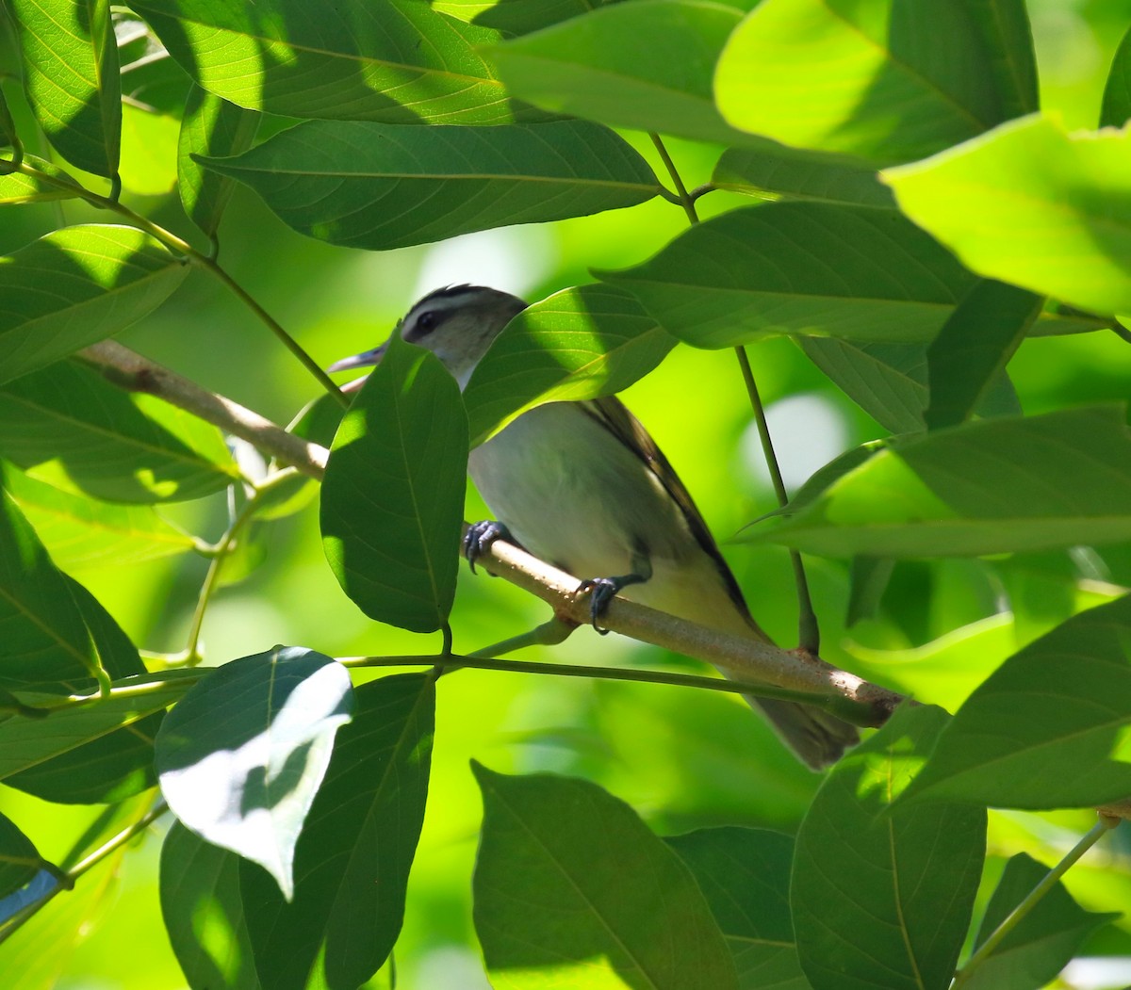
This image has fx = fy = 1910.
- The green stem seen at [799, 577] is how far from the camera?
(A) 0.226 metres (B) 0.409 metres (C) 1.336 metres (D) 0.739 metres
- B
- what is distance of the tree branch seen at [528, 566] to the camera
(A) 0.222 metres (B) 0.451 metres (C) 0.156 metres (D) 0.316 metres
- B
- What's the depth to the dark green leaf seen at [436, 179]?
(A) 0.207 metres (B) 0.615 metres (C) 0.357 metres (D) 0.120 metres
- C
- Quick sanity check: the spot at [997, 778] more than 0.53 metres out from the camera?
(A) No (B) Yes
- A
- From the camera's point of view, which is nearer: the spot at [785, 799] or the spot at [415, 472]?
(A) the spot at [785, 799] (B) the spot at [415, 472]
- B
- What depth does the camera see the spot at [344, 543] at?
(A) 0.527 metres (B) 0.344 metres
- B
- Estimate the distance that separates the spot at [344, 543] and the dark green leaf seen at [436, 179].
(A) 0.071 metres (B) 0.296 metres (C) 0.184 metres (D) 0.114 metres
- A
